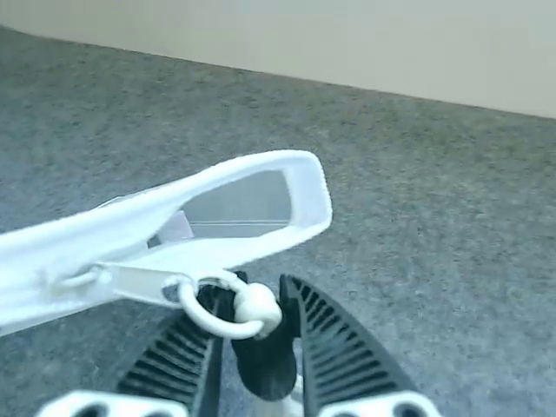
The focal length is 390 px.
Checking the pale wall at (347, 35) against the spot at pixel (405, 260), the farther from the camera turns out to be the pale wall at (347, 35).
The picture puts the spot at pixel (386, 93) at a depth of 41 cm.
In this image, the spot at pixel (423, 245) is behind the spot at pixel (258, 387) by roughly 16 cm.
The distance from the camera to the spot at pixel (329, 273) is 26 cm.
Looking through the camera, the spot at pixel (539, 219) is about 28 cm away.
